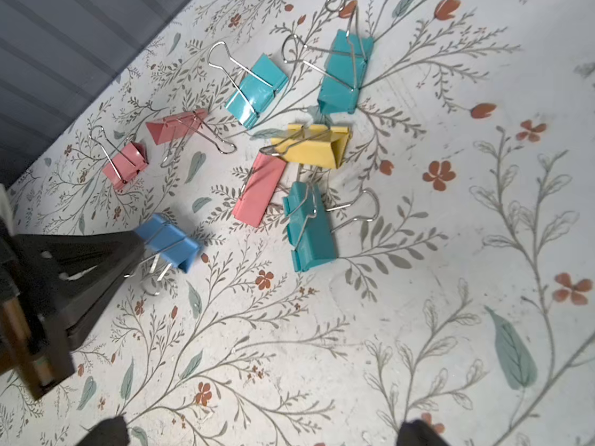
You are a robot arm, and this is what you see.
Assuming the gripper stays put, which way should the yellow clip seen at (318, 145) be moved to align with it? Answer left or right. -> left
Gripper should close in on the yellow clip seen at (318, 145). Down or up in the image? -> up
What should the robot do to move the yellow clip seen at (318, 145) to where the teal clip seen at (261, 85) is? Give the distances along the camera's left/right, up/down and forward/back. -> 3.8cm to the left, 5.8cm up, 5.5cm forward
What is the camera-frame offset (left/right, up/down, forward/back) of the pink clip seen at (268, 167) relative to the teal clip seen at (261, 85)? -> 0.5cm to the right, 6.6cm down, 2.2cm back
